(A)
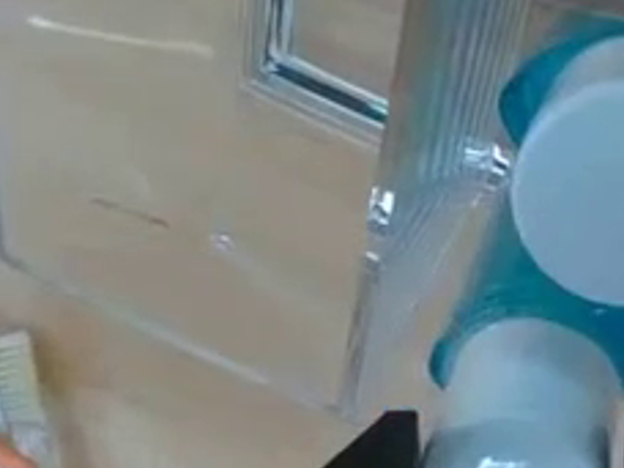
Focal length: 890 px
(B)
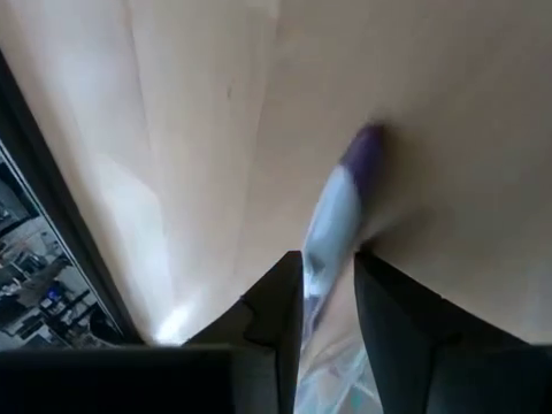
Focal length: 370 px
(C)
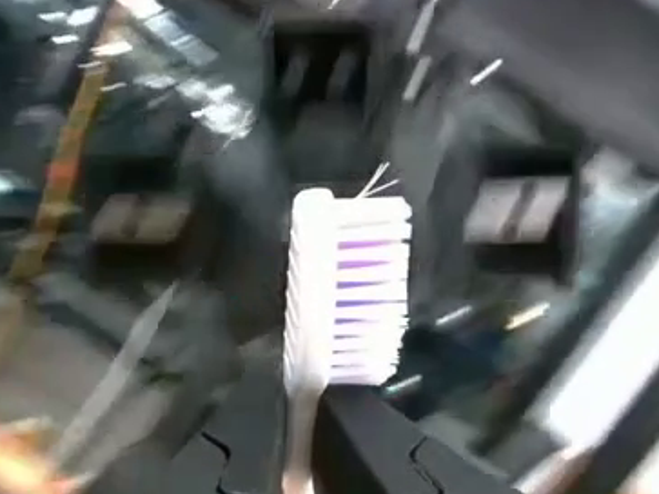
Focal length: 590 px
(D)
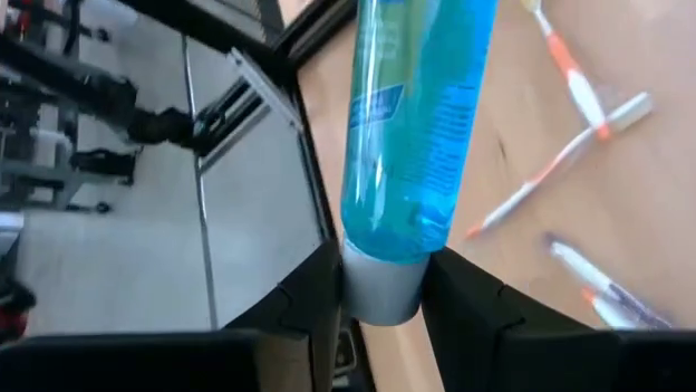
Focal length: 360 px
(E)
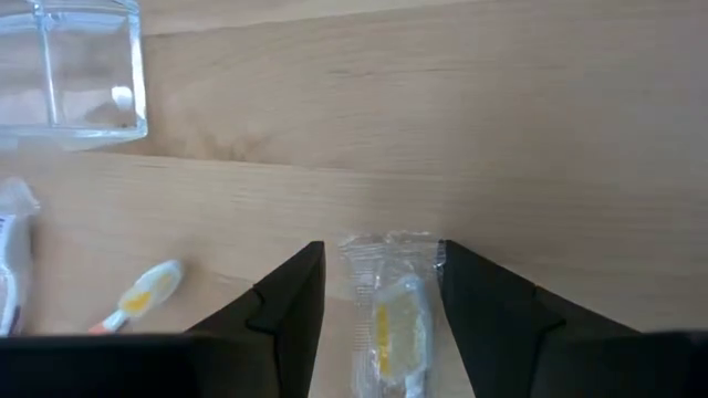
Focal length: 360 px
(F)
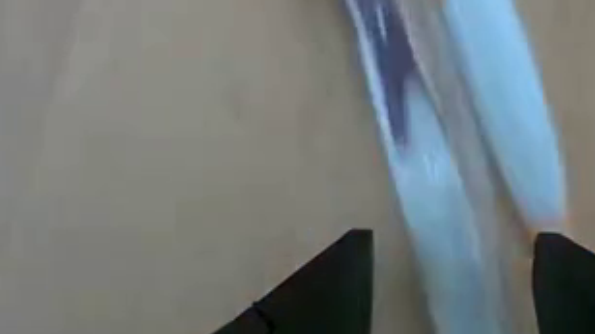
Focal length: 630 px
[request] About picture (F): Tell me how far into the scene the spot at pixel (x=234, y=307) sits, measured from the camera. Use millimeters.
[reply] 118
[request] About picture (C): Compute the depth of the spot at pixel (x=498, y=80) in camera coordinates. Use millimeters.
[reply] 3252
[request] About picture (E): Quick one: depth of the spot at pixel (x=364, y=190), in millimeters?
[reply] 111
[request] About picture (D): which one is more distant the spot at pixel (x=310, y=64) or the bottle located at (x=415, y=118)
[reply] spot at pixel (x=310, y=64)
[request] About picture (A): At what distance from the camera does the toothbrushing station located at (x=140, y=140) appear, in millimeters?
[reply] 220
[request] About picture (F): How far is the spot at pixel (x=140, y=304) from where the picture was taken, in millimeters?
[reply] 119
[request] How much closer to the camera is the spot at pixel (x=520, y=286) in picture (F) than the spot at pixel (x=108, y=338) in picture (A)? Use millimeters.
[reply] 142
